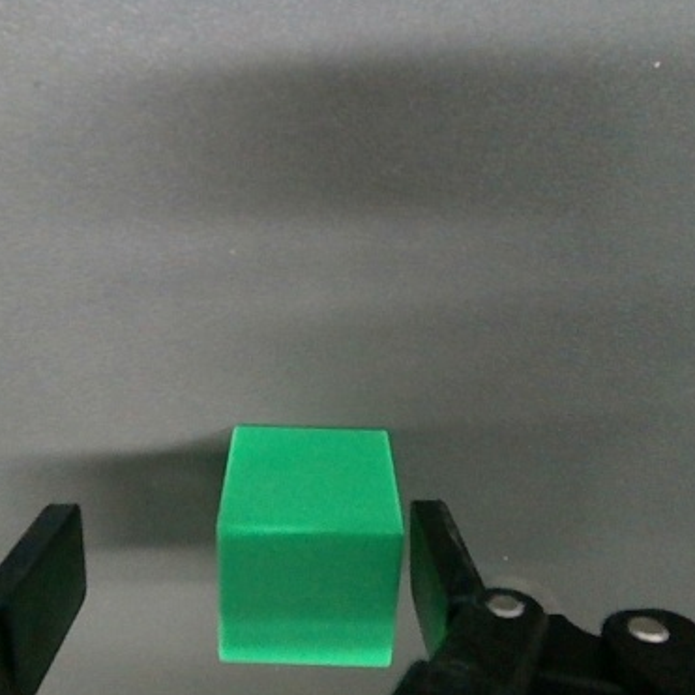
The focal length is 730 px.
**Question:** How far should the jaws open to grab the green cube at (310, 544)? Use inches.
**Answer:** 1.3

